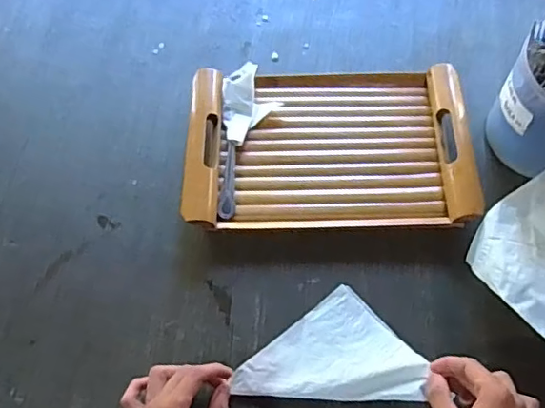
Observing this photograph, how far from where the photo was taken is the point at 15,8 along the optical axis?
2.791 ft

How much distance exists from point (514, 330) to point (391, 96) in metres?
0.331

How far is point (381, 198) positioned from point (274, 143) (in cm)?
15.2

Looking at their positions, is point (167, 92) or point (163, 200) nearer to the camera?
point (163, 200)

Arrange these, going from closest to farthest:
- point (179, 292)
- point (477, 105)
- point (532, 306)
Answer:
point (532, 306), point (179, 292), point (477, 105)

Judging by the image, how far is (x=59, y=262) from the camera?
0.650 m

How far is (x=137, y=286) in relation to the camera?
631mm

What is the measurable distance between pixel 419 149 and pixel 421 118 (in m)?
0.049

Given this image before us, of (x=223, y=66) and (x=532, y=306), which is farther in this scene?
(x=223, y=66)

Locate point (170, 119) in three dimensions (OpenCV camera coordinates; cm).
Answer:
(-13.9, -11.5, 74.9)

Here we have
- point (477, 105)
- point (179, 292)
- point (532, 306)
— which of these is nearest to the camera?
point (532, 306)

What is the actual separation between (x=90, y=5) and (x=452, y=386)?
73.0cm

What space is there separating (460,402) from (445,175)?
0.260m

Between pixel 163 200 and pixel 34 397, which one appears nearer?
pixel 34 397

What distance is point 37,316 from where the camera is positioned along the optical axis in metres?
0.619

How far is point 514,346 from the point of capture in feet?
1.924

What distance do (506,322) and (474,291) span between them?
0.149 feet

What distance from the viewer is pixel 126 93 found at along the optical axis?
76.9 cm

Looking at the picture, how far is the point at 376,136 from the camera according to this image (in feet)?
2.370

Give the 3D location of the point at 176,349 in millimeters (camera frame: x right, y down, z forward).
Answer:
(-103, 157, 596)

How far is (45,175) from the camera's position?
704mm

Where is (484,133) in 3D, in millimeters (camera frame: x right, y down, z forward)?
(274, -91, 720)

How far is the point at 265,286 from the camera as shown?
62.8 cm
